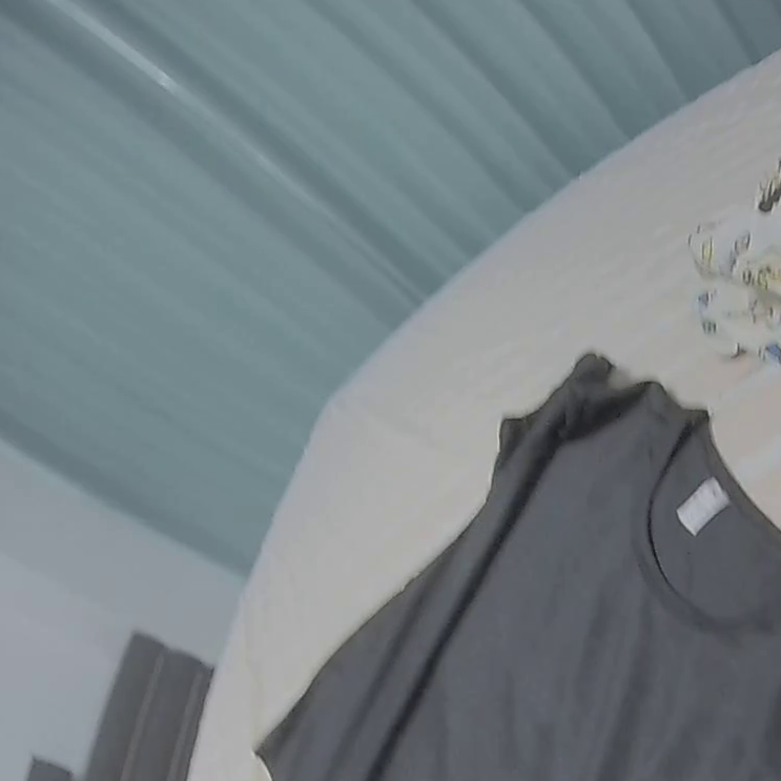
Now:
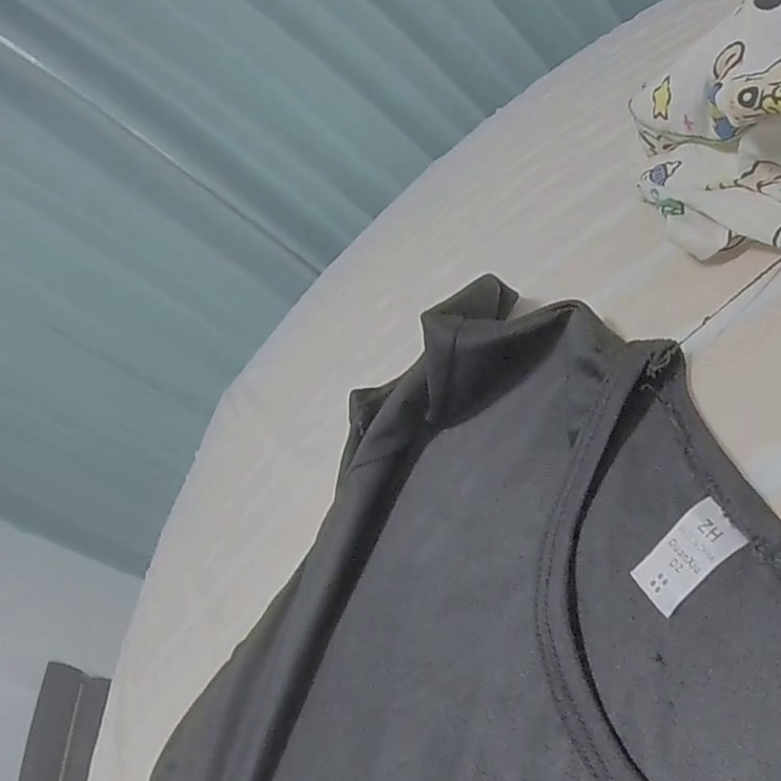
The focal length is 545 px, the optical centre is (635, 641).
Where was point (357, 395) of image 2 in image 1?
[507, 420]
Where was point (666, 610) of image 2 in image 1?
[693, 531]
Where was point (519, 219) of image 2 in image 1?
[609, 302]
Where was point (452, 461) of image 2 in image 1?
[578, 462]
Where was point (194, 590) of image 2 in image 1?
[340, 551]
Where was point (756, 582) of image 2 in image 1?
[731, 514]
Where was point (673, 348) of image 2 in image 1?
[704, 412]
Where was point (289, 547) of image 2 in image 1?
[446, 515]
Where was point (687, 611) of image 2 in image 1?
[702, 530]
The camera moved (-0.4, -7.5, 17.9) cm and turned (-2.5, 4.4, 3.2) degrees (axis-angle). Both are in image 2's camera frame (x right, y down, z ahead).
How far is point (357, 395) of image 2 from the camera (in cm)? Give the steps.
Same point in image 1: (507, 420)
Lens distortion: too large to triangulate
Estimated depth ≈ 30.1 cm
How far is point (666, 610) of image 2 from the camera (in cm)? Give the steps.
Same point in image 1: (693, 531)
Lens distortion: small
With the camera's turn undone = (693, 531) rotated by (2.5, -4.4, -3.2) degrees = (644, 505)
Parallax in y = 505 - 610 = -105 px
Pixels from centre = 505 - 641 = -136 px
Depth = (focal length · move down - pixels from centre · move ahead) / parallax = (545 · (-7.5) - (-136) · 17.9) / (-105) = (-4087.5 - (-2434.4)) / (-105) = -1653.1 / (-105) = 15.7 cm
